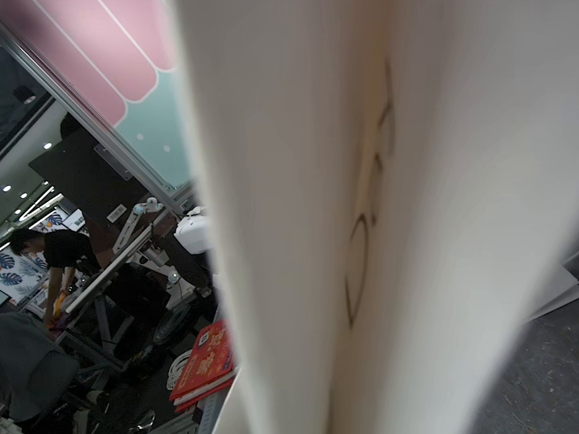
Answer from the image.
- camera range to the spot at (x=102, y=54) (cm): 68.8
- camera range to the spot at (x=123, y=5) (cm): 64.5
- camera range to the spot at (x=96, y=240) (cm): 92.3
